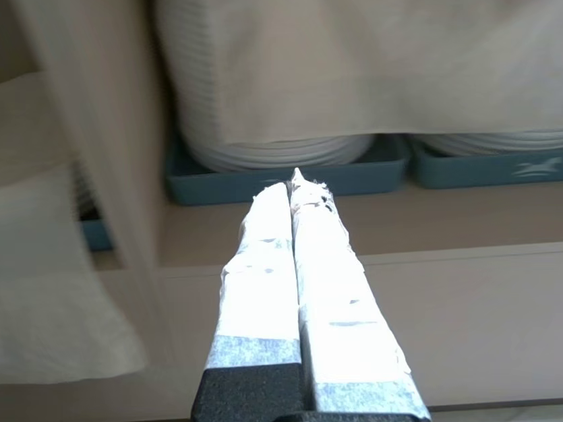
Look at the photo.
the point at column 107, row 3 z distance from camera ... 31.5 cm
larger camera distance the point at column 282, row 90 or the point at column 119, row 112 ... The point at column 282, row 90
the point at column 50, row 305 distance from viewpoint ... 40.9 cm
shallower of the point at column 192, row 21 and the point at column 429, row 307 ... The point at column 192, row 21
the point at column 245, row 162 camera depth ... 43.2 cm
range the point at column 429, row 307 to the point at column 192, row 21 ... 35.5 cm
